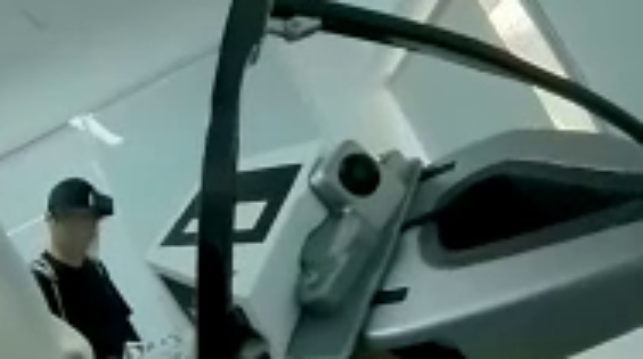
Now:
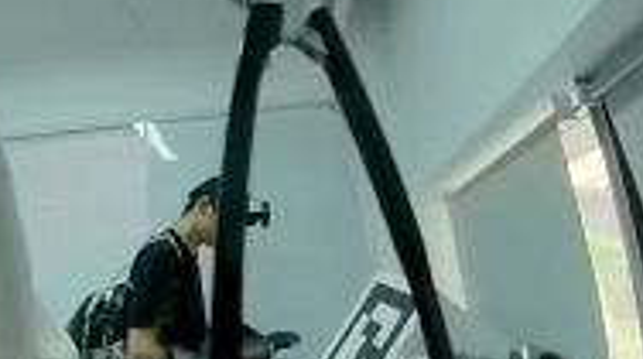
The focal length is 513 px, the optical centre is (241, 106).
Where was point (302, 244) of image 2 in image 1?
hidden
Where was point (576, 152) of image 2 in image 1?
[491, 0]
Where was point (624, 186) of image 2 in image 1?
[542, 19]
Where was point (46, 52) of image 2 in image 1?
out of view
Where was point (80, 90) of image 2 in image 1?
[7, 106]
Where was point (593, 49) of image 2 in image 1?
out of view
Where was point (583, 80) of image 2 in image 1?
out of view
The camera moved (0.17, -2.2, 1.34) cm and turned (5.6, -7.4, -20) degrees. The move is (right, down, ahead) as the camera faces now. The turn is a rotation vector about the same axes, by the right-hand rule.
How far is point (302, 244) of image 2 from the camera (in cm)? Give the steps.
Match in image 1: hidden, so can't triangulate
Estimated depth ≈ 253.3 cm
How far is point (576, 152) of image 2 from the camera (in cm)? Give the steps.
Match in image 1: (491, 0)
Lens distortion: too large to triangulate
Estimated depth ≈ 133.5 cm
